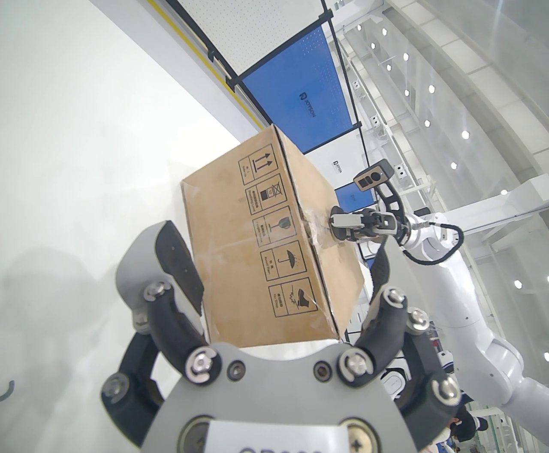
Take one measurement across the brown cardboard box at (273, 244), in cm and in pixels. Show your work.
Real span ≈ 24.1 cm
Edge pixels: (252, 137), (293, 341)
Apparent span = sqrt((293 - 252)^2 + (341 - 137)^2) = 208 px
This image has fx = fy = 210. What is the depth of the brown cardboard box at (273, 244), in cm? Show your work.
Distance = focal length * real span / apparent span = 210 * 24.1 / 208 = 24.3 cm
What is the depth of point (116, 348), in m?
0.170
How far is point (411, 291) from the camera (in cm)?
8.5
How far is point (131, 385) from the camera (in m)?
0.061
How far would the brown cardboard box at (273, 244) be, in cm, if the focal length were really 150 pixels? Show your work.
Distance = focal length * real span / apparent span = 150 * 24.1 / 208 = 17.4 cm
